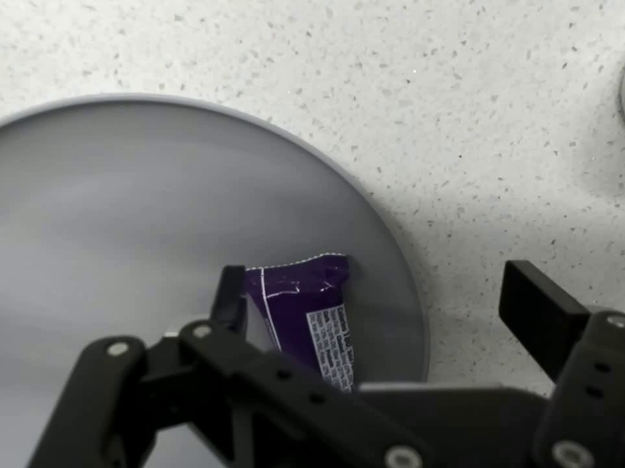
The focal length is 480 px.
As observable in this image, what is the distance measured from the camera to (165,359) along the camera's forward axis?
109 mm

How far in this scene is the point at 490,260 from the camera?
0.802ft

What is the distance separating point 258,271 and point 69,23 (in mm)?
130

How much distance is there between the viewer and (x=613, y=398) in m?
0.08

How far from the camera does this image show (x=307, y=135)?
211mm

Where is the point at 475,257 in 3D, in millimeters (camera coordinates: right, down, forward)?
(81, 12, 243)

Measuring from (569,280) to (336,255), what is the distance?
12.7cm

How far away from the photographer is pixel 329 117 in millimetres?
209

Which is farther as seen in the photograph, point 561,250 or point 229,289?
point 561,250

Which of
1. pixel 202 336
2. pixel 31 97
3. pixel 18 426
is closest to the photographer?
pixel 202 336

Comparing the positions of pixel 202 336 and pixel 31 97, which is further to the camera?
pixel 31 97

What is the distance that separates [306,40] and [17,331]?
190mm

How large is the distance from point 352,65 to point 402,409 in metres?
0.15

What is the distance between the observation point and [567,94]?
0.22 metres

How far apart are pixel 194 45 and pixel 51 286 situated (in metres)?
0.13

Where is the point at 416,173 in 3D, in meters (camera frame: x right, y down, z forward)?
(0.048, -0.028, 0.224)

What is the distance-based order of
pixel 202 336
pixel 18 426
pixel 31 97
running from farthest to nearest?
pixel 18 426 → pixel 31 97 → pixel 202 336

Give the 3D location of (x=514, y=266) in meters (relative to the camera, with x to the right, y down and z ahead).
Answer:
(0.064, 0.010, 0.156)

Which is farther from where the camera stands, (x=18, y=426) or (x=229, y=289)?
(x=18, y=426)

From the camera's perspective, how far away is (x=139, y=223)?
211mm

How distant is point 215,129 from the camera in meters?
0.20

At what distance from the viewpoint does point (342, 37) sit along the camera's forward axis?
199mm

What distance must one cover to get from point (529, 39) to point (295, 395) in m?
0.19
